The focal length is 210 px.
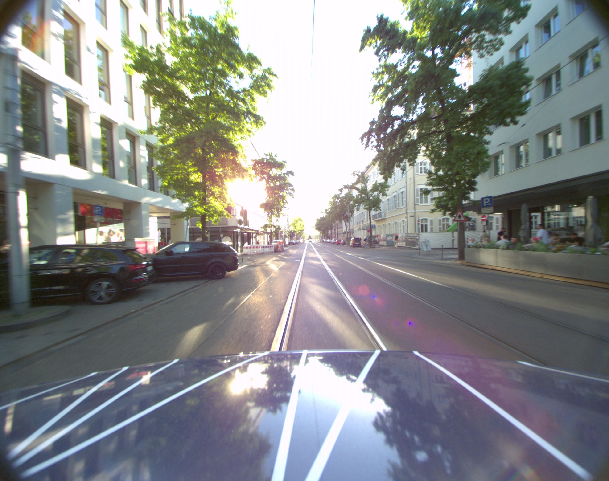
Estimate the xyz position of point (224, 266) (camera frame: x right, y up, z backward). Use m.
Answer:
(-3.65, -1.20, -9.81)

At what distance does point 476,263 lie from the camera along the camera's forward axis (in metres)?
10.4

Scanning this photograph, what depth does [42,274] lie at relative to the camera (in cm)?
546

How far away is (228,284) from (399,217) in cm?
2906

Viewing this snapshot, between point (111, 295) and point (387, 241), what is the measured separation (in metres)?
34.5

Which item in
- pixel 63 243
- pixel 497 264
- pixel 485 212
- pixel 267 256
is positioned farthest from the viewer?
pixel 267 256

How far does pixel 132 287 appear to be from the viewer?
6.10 m

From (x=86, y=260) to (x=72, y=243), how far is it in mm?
3900

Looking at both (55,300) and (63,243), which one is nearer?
(55,300)

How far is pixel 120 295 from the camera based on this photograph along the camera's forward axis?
623 cm

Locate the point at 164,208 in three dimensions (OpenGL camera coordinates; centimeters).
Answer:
(-892, 206, -1382)

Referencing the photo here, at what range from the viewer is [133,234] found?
38.9 ft

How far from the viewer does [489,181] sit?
51.5 ft

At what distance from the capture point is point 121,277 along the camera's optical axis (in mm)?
6072

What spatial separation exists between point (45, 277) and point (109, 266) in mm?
1229

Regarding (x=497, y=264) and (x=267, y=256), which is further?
(x=267, y=256)

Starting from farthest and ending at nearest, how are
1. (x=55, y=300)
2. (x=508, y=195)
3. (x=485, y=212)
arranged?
(x=508, y=195), (x=485, y=212), (x=55, y=300)

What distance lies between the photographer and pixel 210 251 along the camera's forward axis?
958 cm

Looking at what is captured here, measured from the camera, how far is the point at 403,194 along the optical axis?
30862 mm

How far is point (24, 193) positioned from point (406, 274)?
16.6 meters

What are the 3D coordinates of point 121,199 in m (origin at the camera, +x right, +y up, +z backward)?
(-9.00, 2.01, -10.65)

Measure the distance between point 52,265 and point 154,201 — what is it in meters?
8.20

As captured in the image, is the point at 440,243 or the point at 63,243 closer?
the point at 63,243
